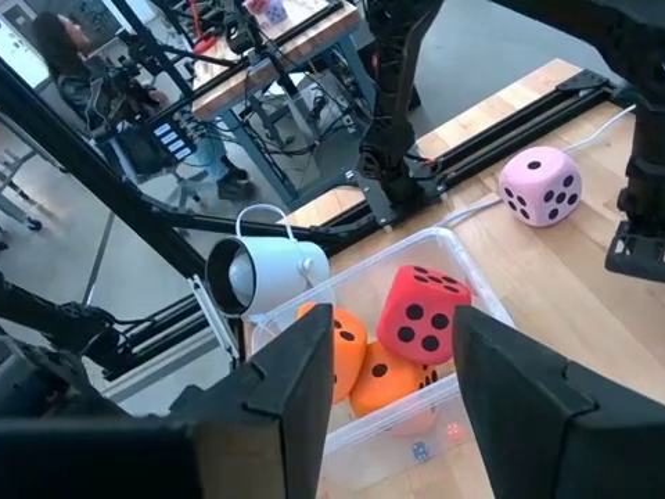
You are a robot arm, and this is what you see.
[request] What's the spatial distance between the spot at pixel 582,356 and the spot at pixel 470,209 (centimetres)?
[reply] about 29.2 cm
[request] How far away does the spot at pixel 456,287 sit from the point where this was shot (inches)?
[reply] about 17.8 in
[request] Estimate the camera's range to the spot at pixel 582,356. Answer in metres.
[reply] about 0.469 m
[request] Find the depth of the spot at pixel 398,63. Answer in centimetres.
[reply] about 53.1 cm
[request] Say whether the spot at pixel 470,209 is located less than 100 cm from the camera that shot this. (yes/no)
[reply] yes
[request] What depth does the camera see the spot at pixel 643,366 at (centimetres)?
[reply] about 43.3 cm
